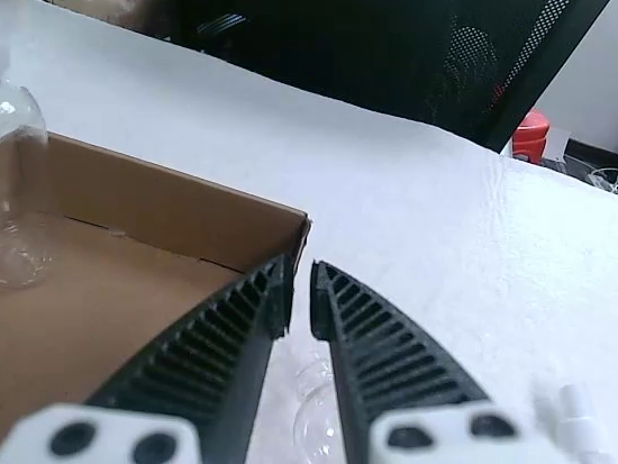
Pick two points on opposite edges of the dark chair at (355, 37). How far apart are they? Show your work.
Physical span ≈ 48.9 cm
Edges: (173, 37), (582, 37)
Span in pixels = 582 - 173 = 409 px
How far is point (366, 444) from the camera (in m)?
0.075
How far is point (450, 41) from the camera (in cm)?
54.7
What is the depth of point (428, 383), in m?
0.088
